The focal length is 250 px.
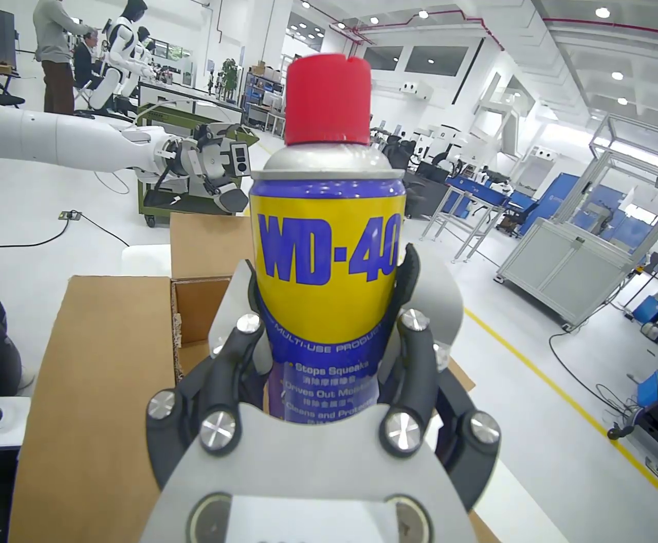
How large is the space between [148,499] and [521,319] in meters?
3.083

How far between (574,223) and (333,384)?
13.010ft

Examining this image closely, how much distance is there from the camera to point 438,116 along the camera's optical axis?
5.346 metres

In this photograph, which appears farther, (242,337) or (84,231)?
(84,231)

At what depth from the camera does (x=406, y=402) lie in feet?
0.203

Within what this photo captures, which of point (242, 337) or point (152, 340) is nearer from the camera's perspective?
point (242, 337)

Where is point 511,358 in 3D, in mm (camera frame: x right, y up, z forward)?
(1493, -697, 1788)

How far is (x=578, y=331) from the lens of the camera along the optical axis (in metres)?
2.487

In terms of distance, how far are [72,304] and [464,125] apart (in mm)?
6631

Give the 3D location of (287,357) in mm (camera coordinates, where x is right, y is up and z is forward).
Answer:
(-12, -36, 99)

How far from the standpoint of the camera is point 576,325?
2.371 m

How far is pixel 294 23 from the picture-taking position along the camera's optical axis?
565.0 cm

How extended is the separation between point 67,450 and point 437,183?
435.8 centimetres

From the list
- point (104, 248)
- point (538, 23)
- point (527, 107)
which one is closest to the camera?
point (104, 248)

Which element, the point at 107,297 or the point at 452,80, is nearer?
the point at 107,297

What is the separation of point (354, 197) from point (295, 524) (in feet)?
0.255

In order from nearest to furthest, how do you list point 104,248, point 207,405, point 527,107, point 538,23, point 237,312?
point 207,405, point 237,312, point 104,248, point 538,23, point 527,107

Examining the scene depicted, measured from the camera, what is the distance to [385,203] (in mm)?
82

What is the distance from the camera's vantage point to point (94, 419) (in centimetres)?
20.4

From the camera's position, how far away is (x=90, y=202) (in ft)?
5.763

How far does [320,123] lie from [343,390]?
101mm

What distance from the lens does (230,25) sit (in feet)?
16.588

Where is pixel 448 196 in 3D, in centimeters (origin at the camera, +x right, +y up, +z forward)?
(176.5, 95.3, 322.8)
